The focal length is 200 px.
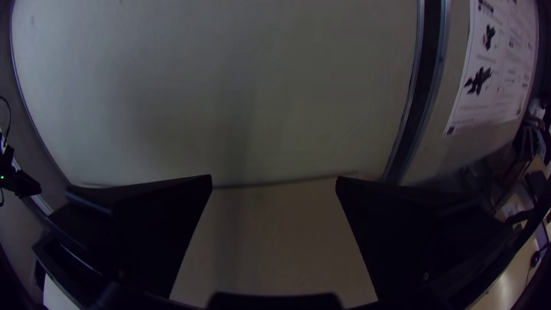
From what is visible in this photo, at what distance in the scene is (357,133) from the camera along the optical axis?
48.6 cm

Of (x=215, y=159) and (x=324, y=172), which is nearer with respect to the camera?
(x=215, y=159)

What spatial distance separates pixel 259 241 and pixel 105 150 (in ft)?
1.894

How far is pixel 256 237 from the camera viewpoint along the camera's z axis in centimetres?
42.1

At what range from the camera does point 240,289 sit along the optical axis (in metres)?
0.315

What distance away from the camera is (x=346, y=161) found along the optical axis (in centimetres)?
54.0

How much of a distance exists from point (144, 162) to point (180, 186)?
576 mm

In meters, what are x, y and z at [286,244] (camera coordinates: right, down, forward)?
(0.027, 0.262, 0.403)

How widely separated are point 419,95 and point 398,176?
31.9 cm

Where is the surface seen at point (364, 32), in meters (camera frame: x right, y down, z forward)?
(0.185, -0.204, 0.341)

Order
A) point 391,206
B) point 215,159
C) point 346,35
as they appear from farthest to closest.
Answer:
point 215,159 → point 346,35 → point 391,206

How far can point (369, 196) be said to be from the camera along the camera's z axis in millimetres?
73

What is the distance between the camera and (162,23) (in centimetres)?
31.0

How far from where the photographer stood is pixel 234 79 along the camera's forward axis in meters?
0.393

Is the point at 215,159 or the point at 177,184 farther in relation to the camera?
the point at 215,159

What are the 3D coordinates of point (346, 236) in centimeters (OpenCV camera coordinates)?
(17.0, 25.0, 39.6)

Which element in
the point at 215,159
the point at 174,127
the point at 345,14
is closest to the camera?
the point at 345,14

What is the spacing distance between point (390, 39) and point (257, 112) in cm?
34.7

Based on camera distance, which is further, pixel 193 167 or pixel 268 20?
pixel 193 167

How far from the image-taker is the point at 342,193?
0.097m

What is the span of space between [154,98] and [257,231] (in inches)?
15.91

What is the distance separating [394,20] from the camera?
32.0cm

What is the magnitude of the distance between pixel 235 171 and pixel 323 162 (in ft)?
0.817
